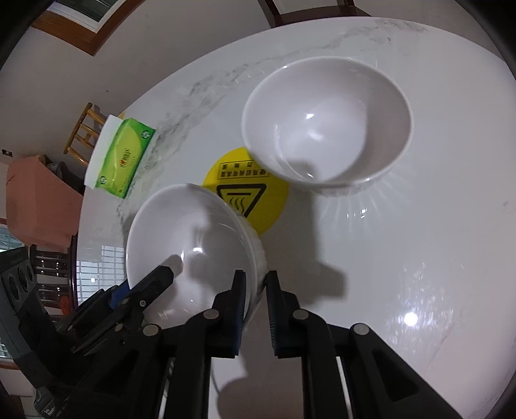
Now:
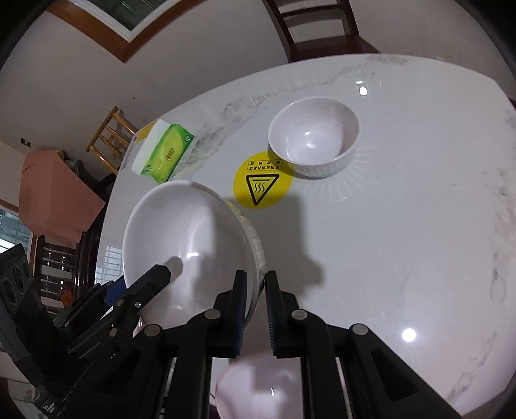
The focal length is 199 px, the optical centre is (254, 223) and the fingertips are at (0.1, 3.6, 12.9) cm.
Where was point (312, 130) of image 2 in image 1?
[318, 111]
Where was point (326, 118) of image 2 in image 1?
[343, 91]
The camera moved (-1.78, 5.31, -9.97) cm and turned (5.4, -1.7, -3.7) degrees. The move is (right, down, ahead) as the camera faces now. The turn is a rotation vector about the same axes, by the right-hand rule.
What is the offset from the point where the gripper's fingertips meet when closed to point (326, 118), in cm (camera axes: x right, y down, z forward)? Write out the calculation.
Match in image 1: (343, 91)
Lens distortion: too large to triangulate
Depth ≈ 23.7 cm
Right of the camera ≈ 10.1 cm
Down from the camera ≈ -14.7 cm
Offset = (right, down, depth) − fingertips = (10.1, -14.7, 23.7) − (0.1, 3.6, 12.9) = (10.0, -18.3, 10.8) cm
Between the fingers? no
